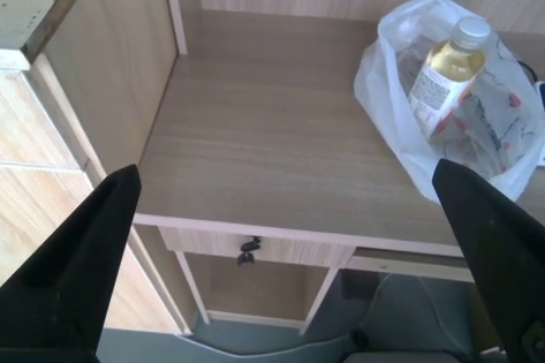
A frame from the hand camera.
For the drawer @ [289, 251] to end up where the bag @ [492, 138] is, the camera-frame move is 27.5 centimetres right, 16.0 centimetres up and 3.7 centimetres back.
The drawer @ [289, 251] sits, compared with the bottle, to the left in the photo.
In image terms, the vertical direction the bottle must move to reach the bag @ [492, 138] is down.
